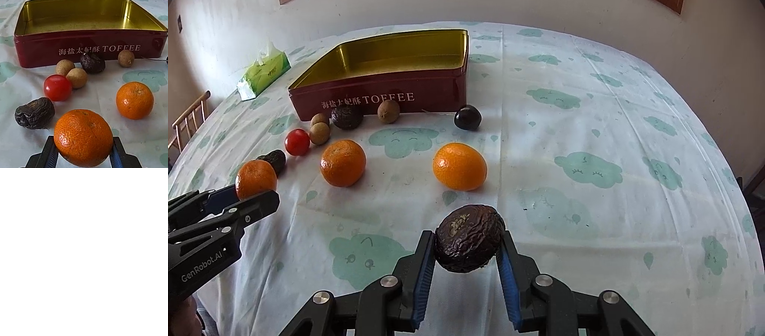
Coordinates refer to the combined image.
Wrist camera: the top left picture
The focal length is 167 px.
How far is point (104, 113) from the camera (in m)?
0.181
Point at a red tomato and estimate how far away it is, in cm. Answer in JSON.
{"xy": [57, 87], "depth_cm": 17.3}
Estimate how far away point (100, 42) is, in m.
0.216
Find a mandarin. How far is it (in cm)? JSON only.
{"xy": [83, 137], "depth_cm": 9.8}
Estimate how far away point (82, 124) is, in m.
0.102
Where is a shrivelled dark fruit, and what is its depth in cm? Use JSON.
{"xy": [35, 113], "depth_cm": 14.3}
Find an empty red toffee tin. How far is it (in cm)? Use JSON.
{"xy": [91, 47], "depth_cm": 22.1}
